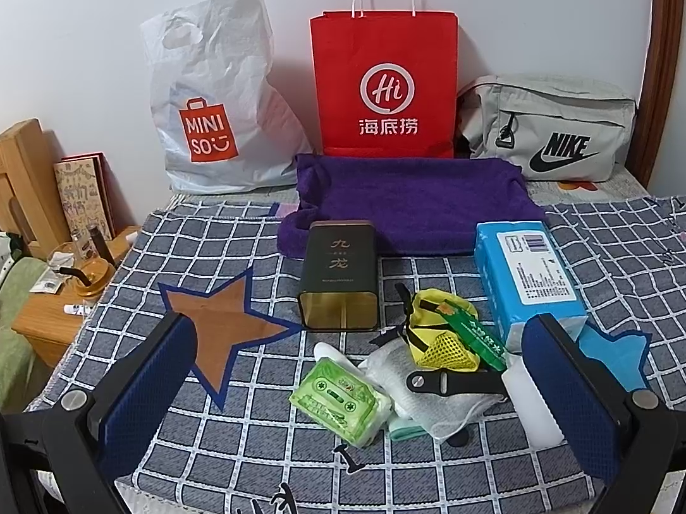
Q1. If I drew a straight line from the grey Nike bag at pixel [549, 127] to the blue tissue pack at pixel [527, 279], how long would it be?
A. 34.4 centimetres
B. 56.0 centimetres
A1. A. 34.4 centimetres

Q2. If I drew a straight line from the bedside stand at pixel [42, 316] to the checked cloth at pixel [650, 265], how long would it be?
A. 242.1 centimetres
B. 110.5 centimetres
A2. B. 110.5 centimetres

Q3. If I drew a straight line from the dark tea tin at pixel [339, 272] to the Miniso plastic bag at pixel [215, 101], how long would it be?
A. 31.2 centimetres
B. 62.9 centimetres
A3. A. 31.2 centimetres

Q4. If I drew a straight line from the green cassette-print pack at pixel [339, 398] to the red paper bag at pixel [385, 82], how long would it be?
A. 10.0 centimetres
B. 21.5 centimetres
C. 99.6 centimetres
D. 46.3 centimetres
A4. D. 46.3 centimetres

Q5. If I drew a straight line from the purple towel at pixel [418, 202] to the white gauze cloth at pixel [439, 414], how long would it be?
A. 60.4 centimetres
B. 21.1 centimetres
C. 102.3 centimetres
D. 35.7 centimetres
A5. D. 35.7 centimetres

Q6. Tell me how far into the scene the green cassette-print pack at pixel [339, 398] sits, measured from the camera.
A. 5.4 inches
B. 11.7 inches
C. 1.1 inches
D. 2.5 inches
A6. B. 11.7 inches

